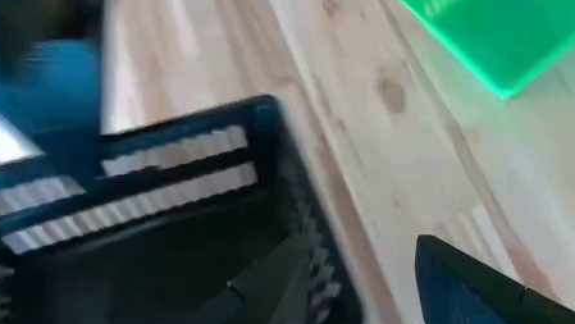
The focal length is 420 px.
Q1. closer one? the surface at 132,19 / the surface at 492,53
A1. surface at 492,53

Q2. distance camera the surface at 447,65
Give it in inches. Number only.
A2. 12.6

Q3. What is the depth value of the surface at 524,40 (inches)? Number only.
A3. 11.6

